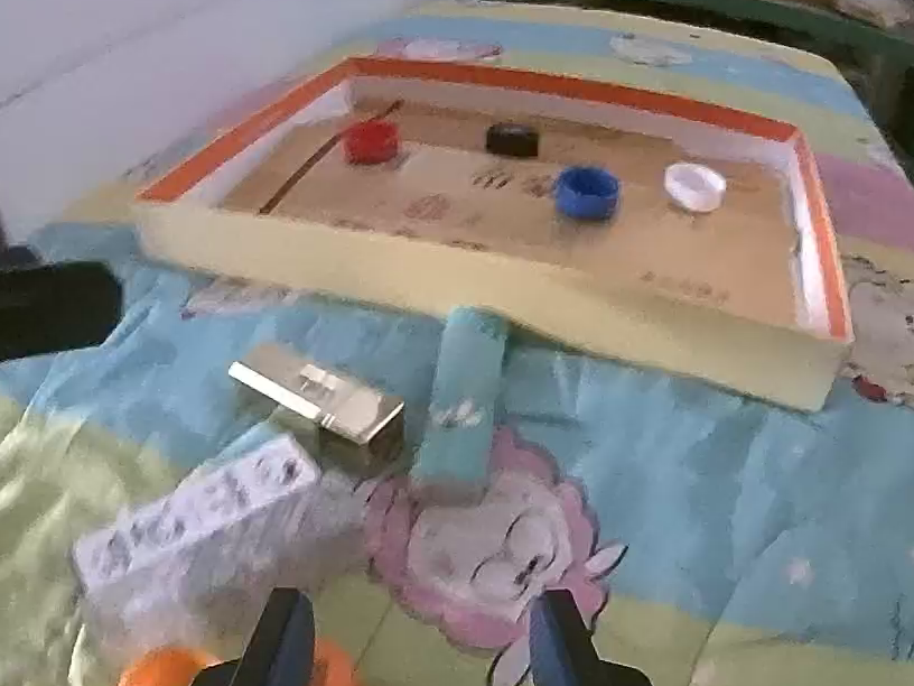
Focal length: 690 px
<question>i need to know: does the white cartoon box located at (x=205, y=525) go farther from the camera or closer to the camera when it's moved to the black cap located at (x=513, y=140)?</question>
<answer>farther</answer>
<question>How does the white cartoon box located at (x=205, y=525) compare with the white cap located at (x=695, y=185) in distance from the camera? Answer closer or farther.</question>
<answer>closer</answer>
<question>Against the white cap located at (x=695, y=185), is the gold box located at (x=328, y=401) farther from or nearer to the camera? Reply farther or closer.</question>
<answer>closer</answer>
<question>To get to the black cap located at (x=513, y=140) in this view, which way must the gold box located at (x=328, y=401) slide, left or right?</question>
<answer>right</answer>
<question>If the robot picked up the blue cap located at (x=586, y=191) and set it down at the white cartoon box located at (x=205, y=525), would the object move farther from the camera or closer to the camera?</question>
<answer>closer</answer>
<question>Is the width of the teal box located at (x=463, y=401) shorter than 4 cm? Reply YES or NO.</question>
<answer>YES</answer>
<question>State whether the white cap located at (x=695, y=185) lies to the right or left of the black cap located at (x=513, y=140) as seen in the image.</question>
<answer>right</answer>
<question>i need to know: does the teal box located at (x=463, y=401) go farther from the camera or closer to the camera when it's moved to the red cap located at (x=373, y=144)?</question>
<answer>farther</answer>
